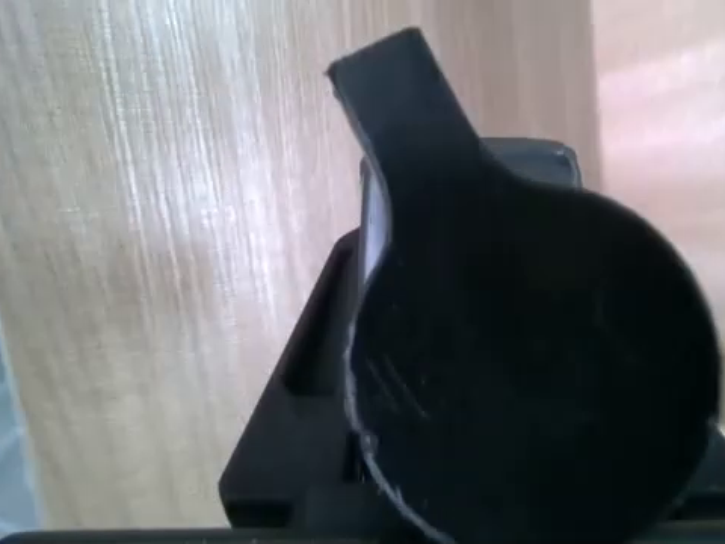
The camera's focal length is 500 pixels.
depth at the point at (20, 123): 234 millimeters
the point at (327, 136) camera distance: 309 millimeters
the point at (579, 32) depth: 436 millimeters
the point at (334, 148) z-depth: 313 millimeters
the point at (327, 136) distance from the point at (20, 123): 152 millimeters
the point at (600, 147) distance to camera: 442 millimeters
less depth (the point at (91, 500) vs the point at (473, 61)): the point at (91, 500)
